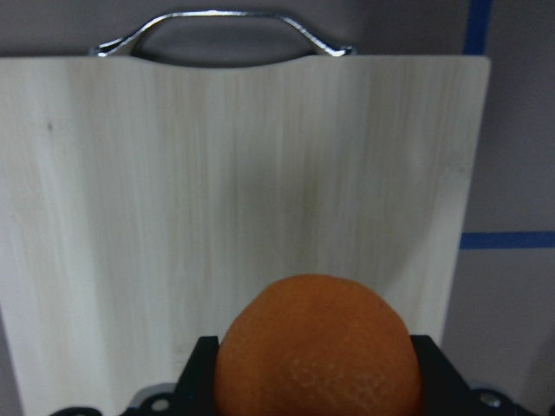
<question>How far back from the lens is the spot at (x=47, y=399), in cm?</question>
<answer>23.5 centimeters</answer>
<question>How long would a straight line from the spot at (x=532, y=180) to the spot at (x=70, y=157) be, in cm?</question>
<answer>22.4 centimeters</answer>
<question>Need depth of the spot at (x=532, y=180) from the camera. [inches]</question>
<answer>7.8 inches</answer>
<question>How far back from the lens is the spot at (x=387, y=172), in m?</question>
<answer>0.193 meters</answer>
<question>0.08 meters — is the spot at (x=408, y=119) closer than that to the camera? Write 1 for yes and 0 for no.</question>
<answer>0</answer>
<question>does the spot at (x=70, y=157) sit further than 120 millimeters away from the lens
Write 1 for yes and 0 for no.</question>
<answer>1</answer>
